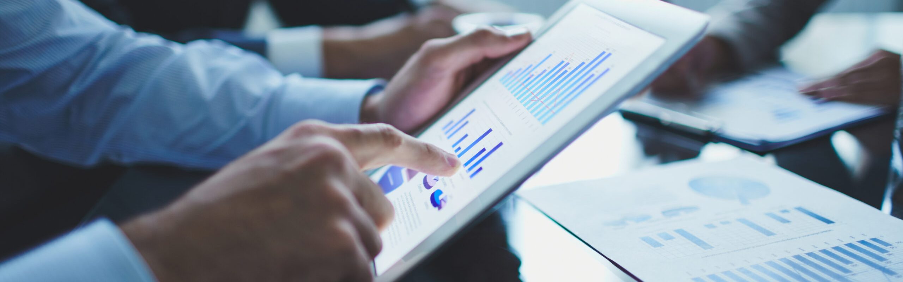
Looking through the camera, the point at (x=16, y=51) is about 503 mm away.
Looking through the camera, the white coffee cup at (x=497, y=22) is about 659 mm away.
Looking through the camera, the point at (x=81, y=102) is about 540 mm away.
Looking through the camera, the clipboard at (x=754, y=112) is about 576 mm away.
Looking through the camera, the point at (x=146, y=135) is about 549 mm away.
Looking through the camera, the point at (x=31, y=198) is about 499 mm away.
